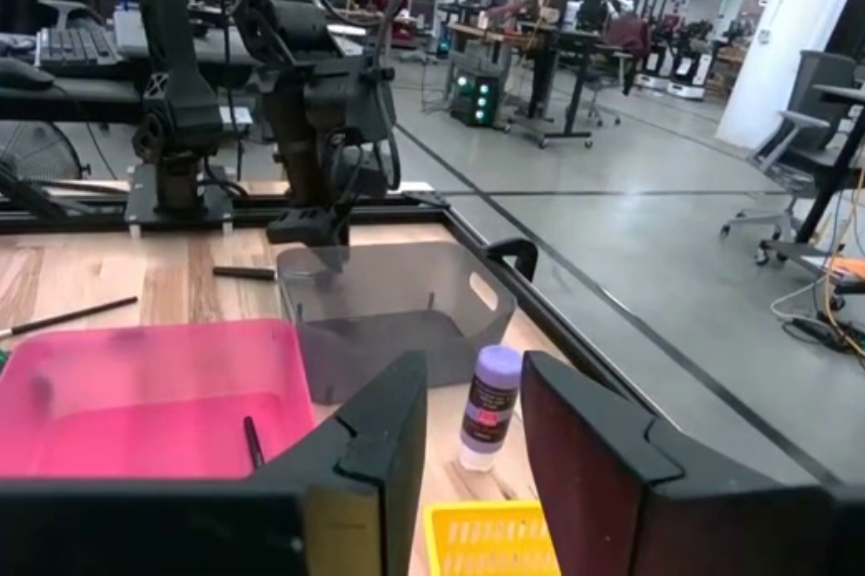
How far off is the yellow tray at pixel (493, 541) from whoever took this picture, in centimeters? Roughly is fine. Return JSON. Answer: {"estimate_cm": 32}
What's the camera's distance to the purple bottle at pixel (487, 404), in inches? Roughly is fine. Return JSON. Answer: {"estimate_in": 15}
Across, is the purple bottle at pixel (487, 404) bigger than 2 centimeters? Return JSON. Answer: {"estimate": true}
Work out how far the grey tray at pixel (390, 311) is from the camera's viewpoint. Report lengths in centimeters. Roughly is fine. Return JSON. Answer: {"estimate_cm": 58}
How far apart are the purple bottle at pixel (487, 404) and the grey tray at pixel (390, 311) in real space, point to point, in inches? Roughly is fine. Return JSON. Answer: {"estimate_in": 9}
